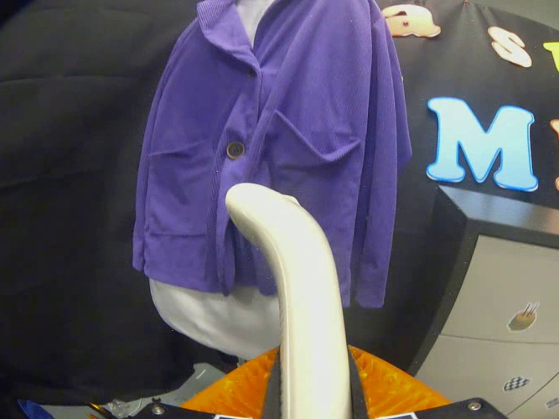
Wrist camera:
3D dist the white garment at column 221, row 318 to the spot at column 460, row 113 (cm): 83.0
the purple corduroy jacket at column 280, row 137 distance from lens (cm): 28.6
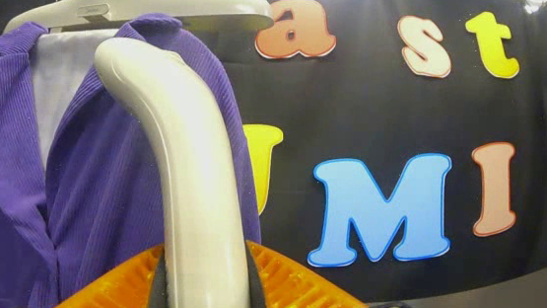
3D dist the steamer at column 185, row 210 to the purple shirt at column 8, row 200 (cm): 21.9
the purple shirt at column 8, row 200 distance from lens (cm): 21.3
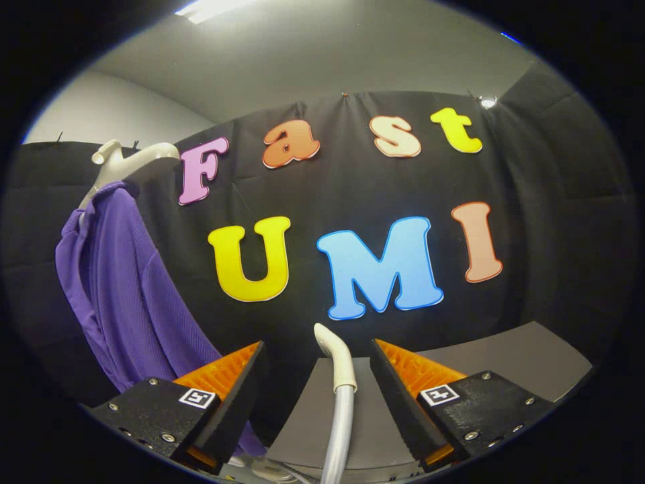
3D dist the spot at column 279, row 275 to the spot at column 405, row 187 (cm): 50.6
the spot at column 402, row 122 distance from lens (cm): 66.3
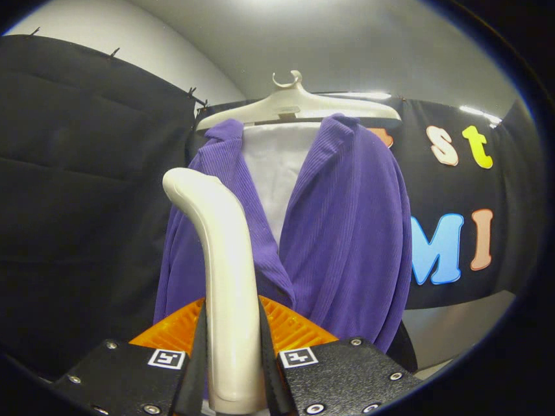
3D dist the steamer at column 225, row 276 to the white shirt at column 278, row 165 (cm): 22.8
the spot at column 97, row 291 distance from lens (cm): 51.0
